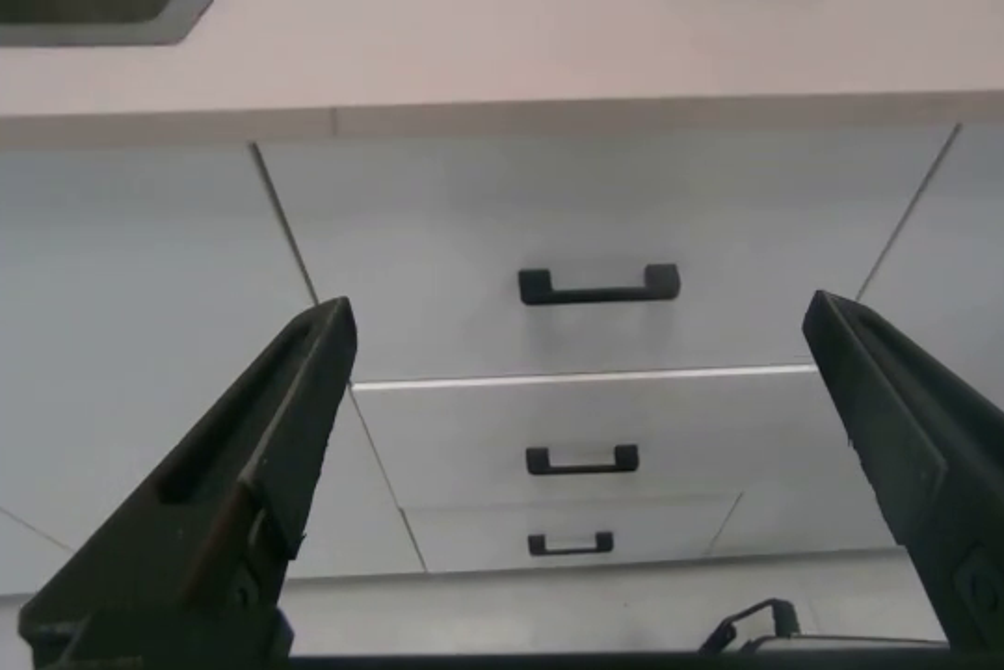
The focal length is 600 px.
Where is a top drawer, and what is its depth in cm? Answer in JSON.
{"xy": [426, 214], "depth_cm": 32.4}
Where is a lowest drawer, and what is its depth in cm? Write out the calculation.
Location: (592, 533)
Opposite edges: (416, 541), (721, 528)
Apparent span = sqrt((721 - 416)^2 + (541 - 528)^2) = 305 px
Actual span ≈ 35.9 cm
Depth = focal length * actual span / apparent span = 600 * 35.9 / 305 = 70.6 cm
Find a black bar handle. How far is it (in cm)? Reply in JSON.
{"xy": [625, 453], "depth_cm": 54.3}
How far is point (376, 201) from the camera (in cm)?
31.5
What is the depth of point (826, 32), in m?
0.291
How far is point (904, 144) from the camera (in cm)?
30.8
